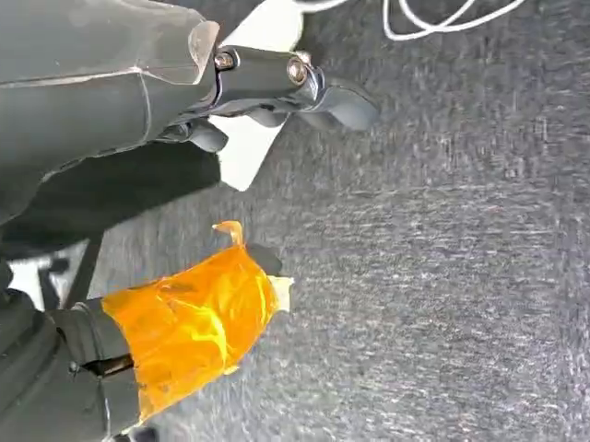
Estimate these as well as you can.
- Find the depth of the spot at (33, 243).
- 48.6 cm
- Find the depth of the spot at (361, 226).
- 66.0 cm
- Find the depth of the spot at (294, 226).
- 72.5 cm
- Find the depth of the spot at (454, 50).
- 58.9 cm
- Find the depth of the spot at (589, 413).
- 49.8 cm
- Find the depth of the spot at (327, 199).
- 69.2 cm
